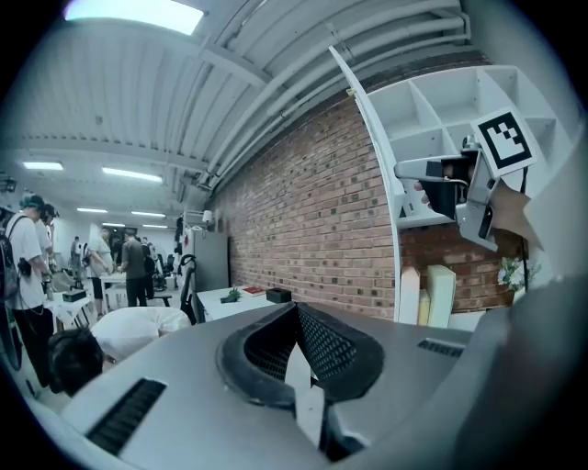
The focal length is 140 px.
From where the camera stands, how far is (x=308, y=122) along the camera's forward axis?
1.111m

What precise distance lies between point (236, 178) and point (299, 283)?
6.210 feet

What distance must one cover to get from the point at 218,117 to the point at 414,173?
2.187 metres

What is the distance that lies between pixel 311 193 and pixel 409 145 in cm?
73.5

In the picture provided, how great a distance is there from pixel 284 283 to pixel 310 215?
2.093ft

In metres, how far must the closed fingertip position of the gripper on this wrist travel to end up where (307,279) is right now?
0.975

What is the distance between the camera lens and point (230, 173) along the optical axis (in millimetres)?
2243

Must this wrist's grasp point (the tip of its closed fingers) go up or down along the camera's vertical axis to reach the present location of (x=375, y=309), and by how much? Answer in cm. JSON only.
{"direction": "down", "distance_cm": 39.2}

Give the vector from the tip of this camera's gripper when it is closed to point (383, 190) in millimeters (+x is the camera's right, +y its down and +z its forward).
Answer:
(498, -302, 591)

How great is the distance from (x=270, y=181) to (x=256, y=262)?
0.910 metres

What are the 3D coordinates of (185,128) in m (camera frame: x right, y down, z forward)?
(-1.554, -1.487, 1.376)

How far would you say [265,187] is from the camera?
58.03 inches

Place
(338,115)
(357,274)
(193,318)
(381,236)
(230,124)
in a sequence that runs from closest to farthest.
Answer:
(381,236)
(357,274)
(338,115)
(193,318)
(230,124)

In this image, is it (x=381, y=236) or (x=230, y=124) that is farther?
(x=230, y=124)

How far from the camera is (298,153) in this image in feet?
3.844

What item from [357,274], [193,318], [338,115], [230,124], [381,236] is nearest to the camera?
[381,236]

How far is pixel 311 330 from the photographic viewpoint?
82 mm

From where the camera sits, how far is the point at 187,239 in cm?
168.9

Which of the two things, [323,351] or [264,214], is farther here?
[264,214]

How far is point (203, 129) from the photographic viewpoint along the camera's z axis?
1.484m

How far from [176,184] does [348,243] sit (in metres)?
3.823

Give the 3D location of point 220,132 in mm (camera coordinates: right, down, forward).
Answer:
(-1069, -1464, 1608)

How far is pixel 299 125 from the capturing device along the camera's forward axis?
3.920ft

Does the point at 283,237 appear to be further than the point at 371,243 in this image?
Yes

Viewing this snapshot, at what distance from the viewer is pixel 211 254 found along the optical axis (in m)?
1.771

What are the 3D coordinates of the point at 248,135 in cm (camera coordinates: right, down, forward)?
(-53.1, -112.5, 135.0)

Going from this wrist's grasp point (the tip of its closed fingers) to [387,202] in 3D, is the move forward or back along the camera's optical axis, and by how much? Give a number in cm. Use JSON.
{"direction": "forward", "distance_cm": 57.9}
